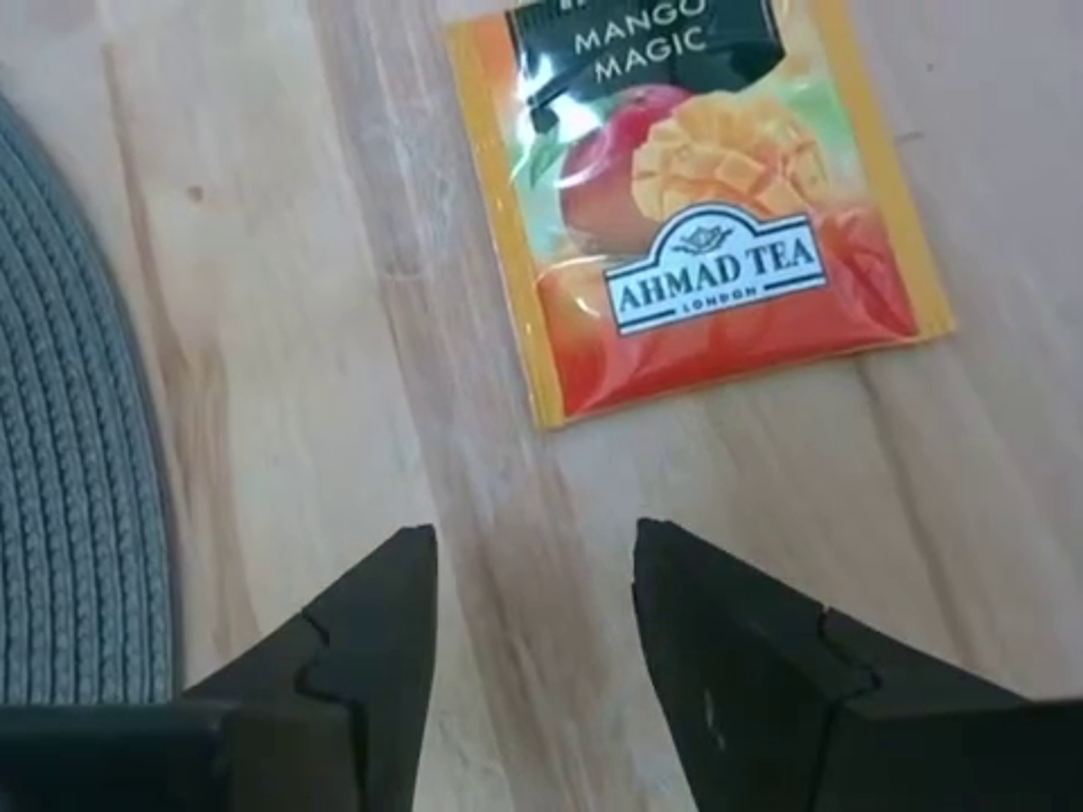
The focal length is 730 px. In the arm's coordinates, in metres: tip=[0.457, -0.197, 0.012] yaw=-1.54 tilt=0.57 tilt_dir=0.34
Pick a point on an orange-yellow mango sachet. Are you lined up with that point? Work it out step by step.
Orange-yellow mango sachet: pixel (693, 192)
Spot straight below the gripper: (537, 541)
Gap right in the image ≈ 0.027 m
Gap up in the image ≈ 0.055 m
Image right, in the arm's axes = (cos(yaw), sin(yaw)) = (cos(-1.54), sin(-1.54)) = (0.031, -1.000)
Image up, in the arm's axes = (-sin(yaw), cos(yaw)) = (1.000, 0.031)
Move = gap right × image right + gap up × image up = 0.027 × (0.031, -1.000) + 0.055 × (1.000, 0.031) = (0.056, -0.025) m
Goal = tip + move = (0.457, -0.197) + (0.056, -0.025) = (0.513, -0.222) m
Distance to move = √(0.056² + (-0.025)²) = 0.061 m
Lined up (within 0.02 m)? 0.061 ≥ 0.02, so no
